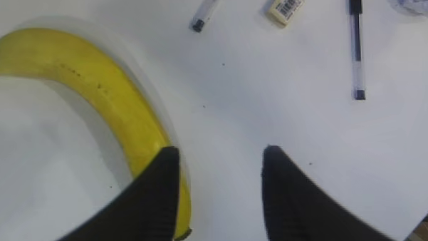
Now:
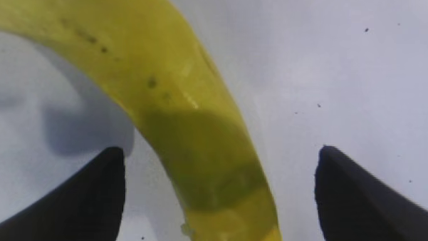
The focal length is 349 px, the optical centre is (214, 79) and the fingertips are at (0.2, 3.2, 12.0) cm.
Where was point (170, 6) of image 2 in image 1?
[106, 57]
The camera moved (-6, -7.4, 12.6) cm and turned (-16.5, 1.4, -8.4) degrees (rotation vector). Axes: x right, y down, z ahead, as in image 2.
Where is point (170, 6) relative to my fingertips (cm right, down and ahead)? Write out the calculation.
In image 1: (106, 57)
Lens distortion: small
Without the rotation = (106, 57) rotated by (16.5, -1.4, 8.4) degrees = (101, -67)
Parallax in y = -67 − 6 = -73 px
Pixels from centre = -67 − 79 = -146 px
Depth = (focal length × move down − pixels from centre × move ahead) ÷ parallax = (349 × (-7.4) − (-146) × 12.6) ÷ (-73) = (-2582.6 − (-1839.6)) ÷ (-73) = -743 ÷ (-73) = 10.2 cm
Right of the camera = (x − centre x) × depth ÷ focal length = (170 − 214) × 10.2 ÷ 349 = -1.3 cm
Down from the camera = (y − centre y) × depth ÷ focal length = (6 − 79) × 10.2 ÷ 349 = -2.1 cm
From the fingertips = (right, down, depth) − fingertips = (-1.3, -2.1, 10.2) − (0.2, 3.2, 12.0) = (-1.5, -5.3, -1.8) cm
Between the fingers? no
